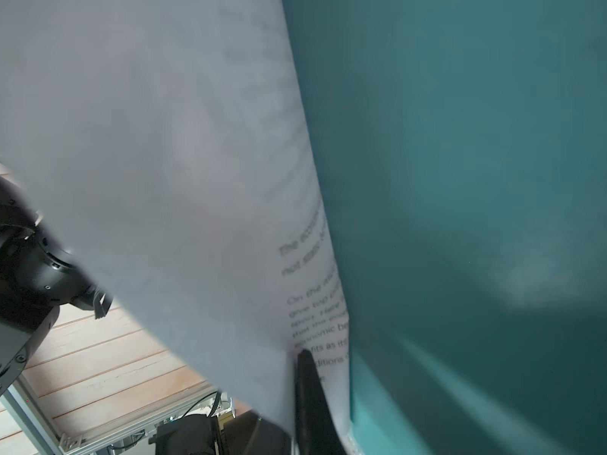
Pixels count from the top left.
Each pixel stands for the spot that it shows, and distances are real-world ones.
How far is the spot at pixel (314, 359) away from the spot at pixel (70, 422)?
=> I get 785 millimeters.
How far does the camera sit from the spot at pixel (119, 420)?
=> I'd say 590 millimeters.
How far does the camera sit from the spot at pixel (314, 359)?
=> Around 94 millimeters.
Depth estimate for the spot at pixel (70, 422), please.
=> I'd estimate 544 millimeters.
Between the spot at pixel (277, 356) and the spot at pixel (90, 331), how much farther out is the latter?
=> Around 423 millimeters, I think.
distance the spot at pixel (277, 356) and the spot at pixel (566, 215)
=> They're about 76 millimeters apart.
Work out how far the spot at pixel (566, 215) is from the camera's viewpoint.
=> Approximately 38 millimeters.
